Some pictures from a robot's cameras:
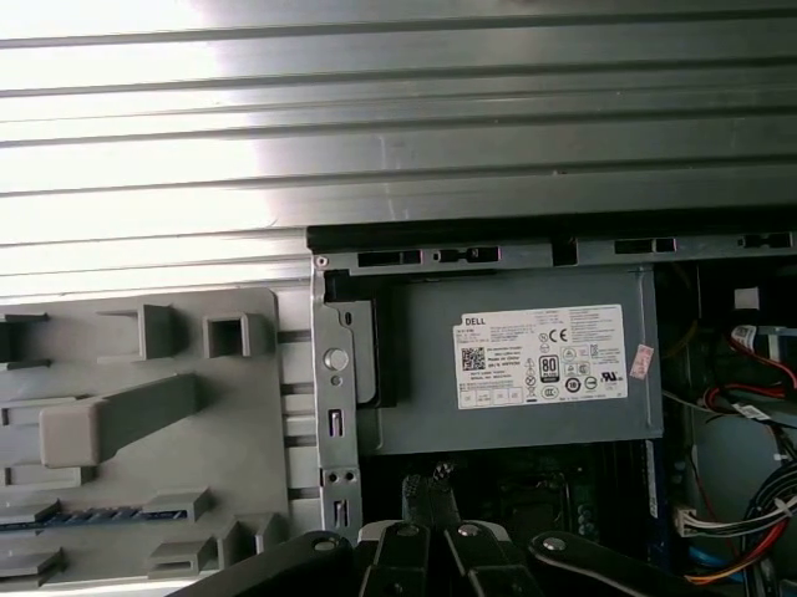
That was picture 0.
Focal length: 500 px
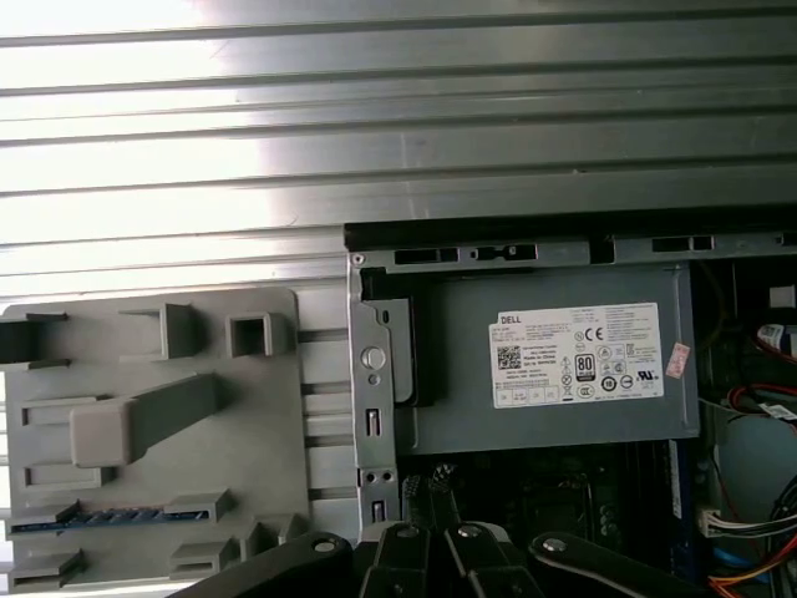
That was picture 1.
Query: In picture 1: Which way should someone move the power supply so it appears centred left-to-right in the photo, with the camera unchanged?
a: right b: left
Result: b
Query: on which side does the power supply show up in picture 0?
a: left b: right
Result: b
